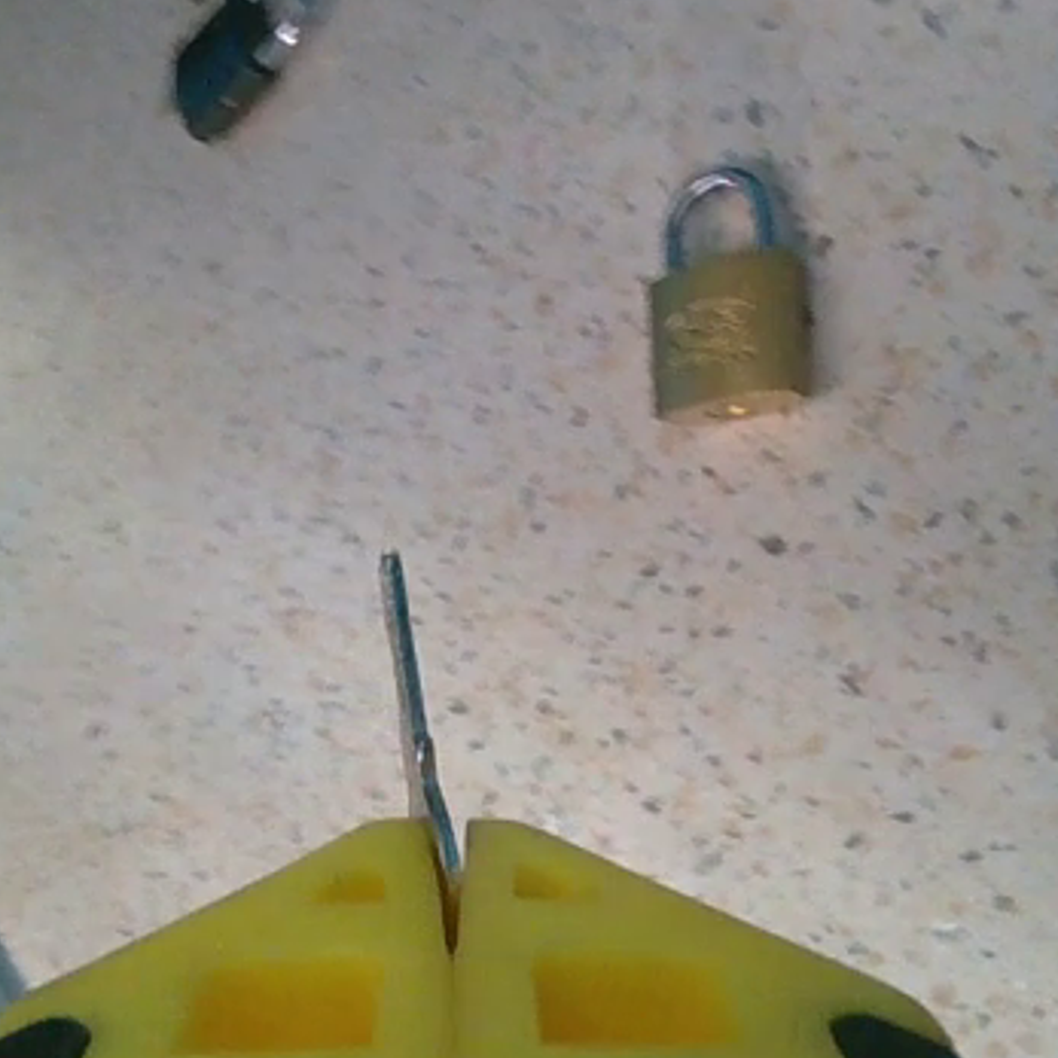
[INFO] measured depth of the small brass padlock at (733,318): 188mm
[INFO] width of the small brass padlock at (733,318) in scene: 26mm
[INFO] camera range to the dark teal padlock at (230,56): 303mm
